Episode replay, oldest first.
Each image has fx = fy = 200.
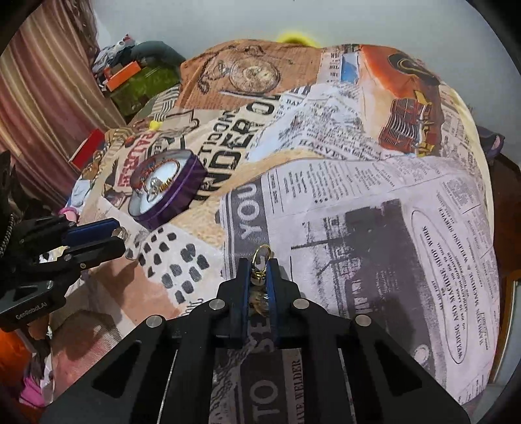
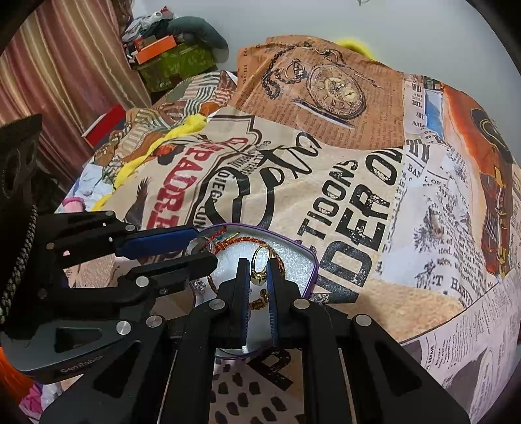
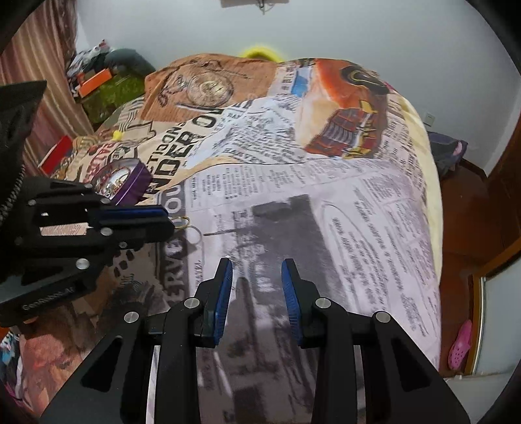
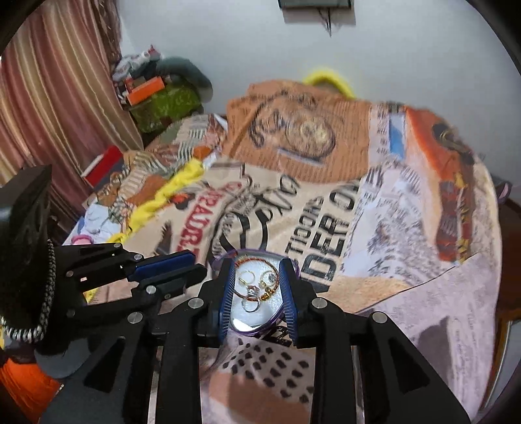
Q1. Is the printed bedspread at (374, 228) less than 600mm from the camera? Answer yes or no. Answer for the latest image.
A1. Yes

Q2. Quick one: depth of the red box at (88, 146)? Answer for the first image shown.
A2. 854mm

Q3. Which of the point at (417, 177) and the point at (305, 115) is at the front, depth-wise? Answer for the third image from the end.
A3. The point at (417, 177)

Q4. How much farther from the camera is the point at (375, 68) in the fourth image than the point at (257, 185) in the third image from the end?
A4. 556mm

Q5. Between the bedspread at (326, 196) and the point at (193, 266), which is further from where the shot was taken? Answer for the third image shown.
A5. The bedspread at (326, 196)

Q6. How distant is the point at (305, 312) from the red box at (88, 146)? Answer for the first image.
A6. 1367mm

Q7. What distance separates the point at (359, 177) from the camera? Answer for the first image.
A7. 153mm

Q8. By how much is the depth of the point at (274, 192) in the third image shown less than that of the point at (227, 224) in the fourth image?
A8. 111mm

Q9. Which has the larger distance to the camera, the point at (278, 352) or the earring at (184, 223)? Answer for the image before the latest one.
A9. The earring at (184, 223)

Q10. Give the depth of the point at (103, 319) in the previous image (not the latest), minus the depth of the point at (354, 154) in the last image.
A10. -323mm

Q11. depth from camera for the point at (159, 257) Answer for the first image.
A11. 142mm

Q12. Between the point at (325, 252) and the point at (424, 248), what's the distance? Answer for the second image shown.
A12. 93mm

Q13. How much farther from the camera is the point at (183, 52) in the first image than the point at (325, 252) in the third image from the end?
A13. 980mm

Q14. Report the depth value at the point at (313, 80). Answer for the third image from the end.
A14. 316mm

